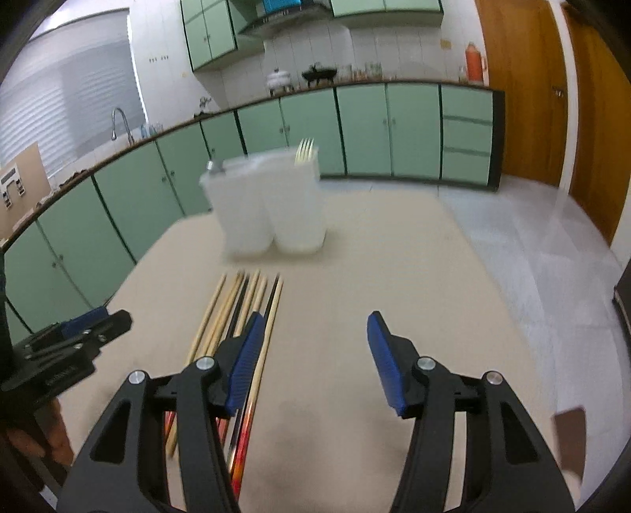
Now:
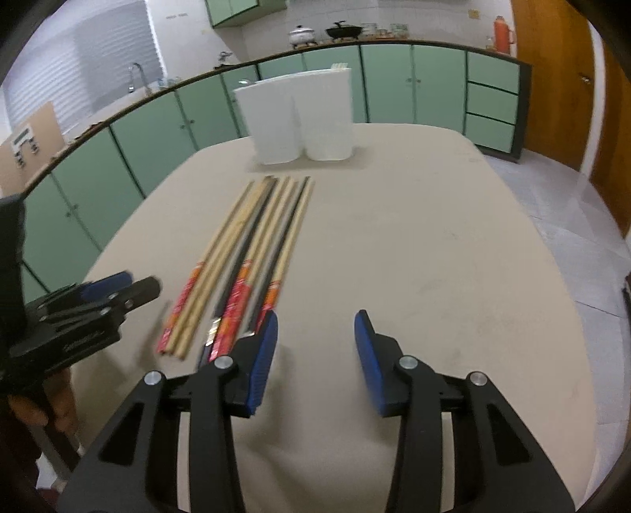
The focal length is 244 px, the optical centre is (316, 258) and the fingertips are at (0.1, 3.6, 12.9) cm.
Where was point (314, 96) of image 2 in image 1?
[282, 189]
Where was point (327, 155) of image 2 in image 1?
[298, 244]
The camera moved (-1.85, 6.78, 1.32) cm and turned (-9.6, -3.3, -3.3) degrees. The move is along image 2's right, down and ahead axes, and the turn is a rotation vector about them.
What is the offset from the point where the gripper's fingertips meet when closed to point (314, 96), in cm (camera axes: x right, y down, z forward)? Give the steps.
Match in image 1: (282, 189)
Lens distortion: too large to triangulate
Estimated depth ≈ 24.7 cm
Right of the camera ≈ -0.2 cm
Down from the camera ≈ -19.6 cm
From the fingertips = (right, down, depth) - fingertips = (-0.2, -19.6, 24.7) - (0.1, 3.6, 12.9) = (-0.3, -23.2, 11.8) cm
Would closing now pinch that exact spot? no
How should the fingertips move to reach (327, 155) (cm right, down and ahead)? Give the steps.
Match in image 1: (298, 244)
Lens distortion: too large to triangulate
Estimated depth ≈ 30.9 cm
Right of the camera ≈ 1.4 cm
Down from the camera ≈ -14.0 cm
From the fingertips = (right, down, depth) - fingertips = (1.4, -14.0, 30.9) - (0.1, 3.6, 12.9) = (1.3, -17.6, 18.0) cm
Would closing now pinch that exact spot? no
